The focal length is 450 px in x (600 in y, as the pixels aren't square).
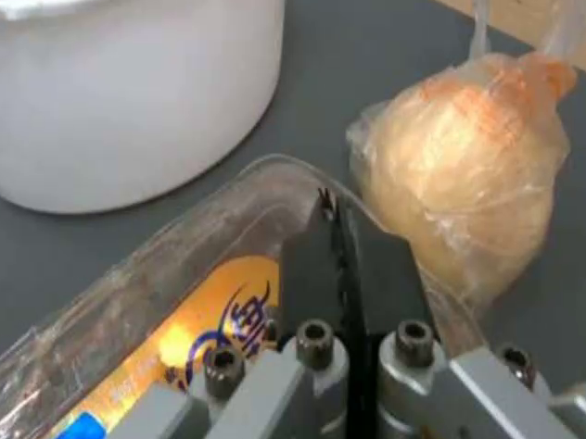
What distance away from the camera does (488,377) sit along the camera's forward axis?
0.07 meters

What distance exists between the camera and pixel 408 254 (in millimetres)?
114

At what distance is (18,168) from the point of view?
0.690ft

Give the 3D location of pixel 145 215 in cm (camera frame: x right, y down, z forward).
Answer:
(-7.4, -0.2, 22.5)

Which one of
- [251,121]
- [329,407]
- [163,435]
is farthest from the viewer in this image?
[251,121]

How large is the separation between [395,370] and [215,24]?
15.1 cm

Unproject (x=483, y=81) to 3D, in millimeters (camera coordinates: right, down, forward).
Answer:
(73, -39, 171)

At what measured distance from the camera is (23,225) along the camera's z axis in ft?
0.73

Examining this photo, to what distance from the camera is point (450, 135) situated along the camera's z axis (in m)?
0.17

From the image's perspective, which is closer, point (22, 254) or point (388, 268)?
point (388, 268)

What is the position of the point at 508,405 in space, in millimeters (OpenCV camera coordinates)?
(32, 21, 67)

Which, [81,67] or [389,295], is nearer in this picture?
[389,295]

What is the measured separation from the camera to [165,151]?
21.9 cm

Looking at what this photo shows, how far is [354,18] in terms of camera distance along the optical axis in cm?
33.1

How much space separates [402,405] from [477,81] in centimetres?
11.9

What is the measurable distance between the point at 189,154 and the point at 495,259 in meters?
0.15

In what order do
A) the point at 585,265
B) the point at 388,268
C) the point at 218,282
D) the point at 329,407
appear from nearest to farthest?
the point at 329,407 < the point at 388,268 < the point at 218,282 < the point at 585,265

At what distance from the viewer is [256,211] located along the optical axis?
165mm

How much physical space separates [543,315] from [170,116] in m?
0.17

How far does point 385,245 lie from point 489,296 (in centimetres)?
8.2

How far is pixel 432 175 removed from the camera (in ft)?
0.56

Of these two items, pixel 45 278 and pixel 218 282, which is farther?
pixel 45 278

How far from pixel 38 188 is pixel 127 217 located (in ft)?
0.14
